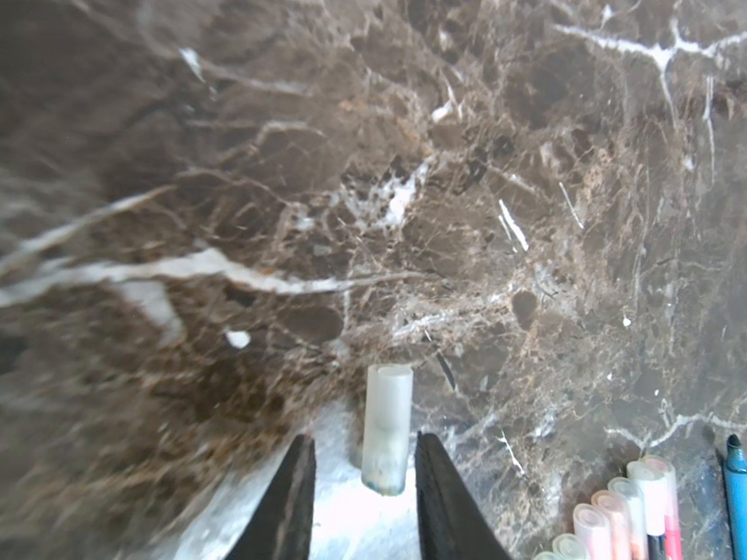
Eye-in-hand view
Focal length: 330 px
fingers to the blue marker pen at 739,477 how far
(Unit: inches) 12.8 inches
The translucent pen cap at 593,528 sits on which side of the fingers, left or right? right
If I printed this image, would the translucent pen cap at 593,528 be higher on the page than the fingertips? no
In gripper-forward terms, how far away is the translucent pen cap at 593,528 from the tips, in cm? 2.6 centimetres
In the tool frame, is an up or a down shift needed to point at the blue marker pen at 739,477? down
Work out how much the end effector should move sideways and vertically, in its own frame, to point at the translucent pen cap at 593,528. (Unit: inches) 4.4 inches to the right; 3.6 inches down
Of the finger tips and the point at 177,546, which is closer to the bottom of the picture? the point at 177,546
